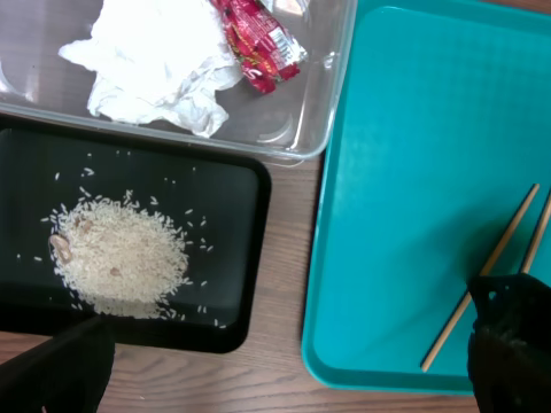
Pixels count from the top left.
What depth would a depth sensor at the camera report for pixel <532, 382>?
6.9 centimeters from the camera.
Estimate the camera's range to pixel <352, 139>.
Close to 38.1 centimeters.
Estimate the true distance between pixel <59, 173> and pixel <380, 282>.
approx 34.1 centimeters
Estimate the distance between the camera and pixel <59, 173>.
I'd estimate 36.5 centimeters.
How do pixel <426, 308> and pixel <136, 46> compare, which is closer to the camera?
Pixel <136, 46>, it seems.
Compute the depth of pixel <287, 119> in camera coordinates.
It's 37.2 centimeters away.
Let me check the distance from pixel <136, 46> to pixel <287, 119>.
Approximately 15.2 centimeters.
